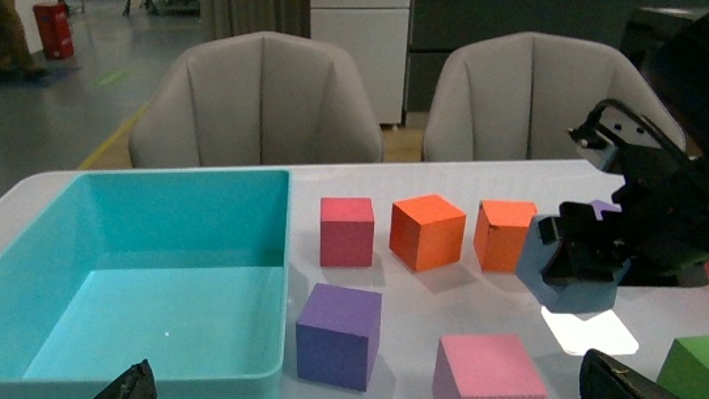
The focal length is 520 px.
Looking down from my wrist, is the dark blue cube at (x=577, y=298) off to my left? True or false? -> false
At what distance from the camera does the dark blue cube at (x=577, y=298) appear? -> Estimated at 15.4 inches.
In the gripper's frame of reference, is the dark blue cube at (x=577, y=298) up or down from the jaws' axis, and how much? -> You'd move 6.3 inches down.
